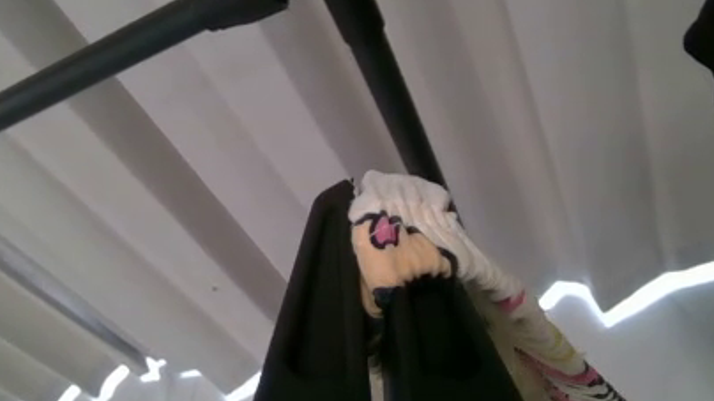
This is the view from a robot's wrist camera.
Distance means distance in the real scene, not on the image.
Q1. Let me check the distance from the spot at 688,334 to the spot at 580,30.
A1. It comes to 67 cm.

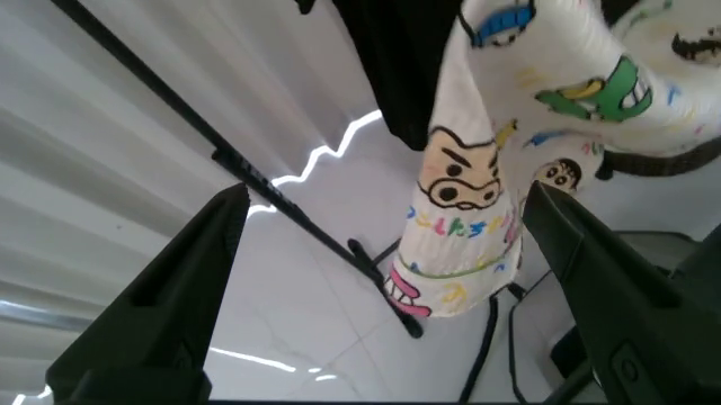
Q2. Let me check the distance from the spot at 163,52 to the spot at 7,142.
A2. It comes to 42 cm.

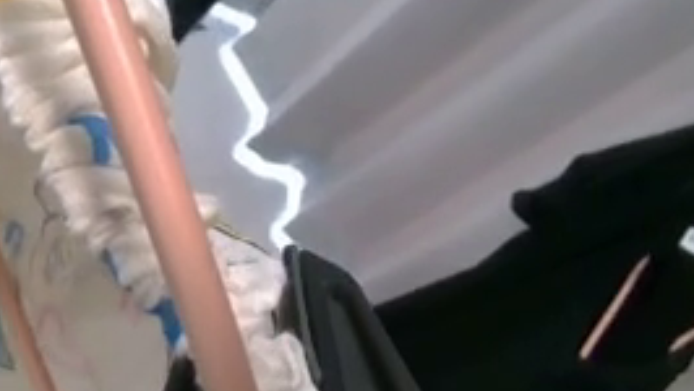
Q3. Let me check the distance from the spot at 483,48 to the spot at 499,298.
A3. It comes to 65 cm.

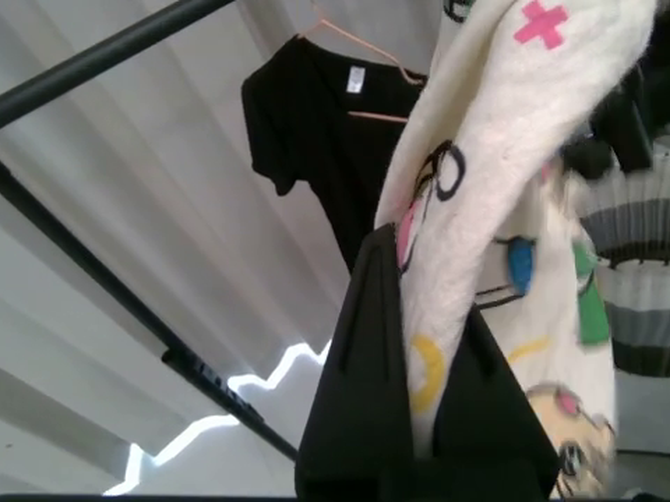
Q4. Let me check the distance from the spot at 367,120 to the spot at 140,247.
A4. It comes to 71 cm.

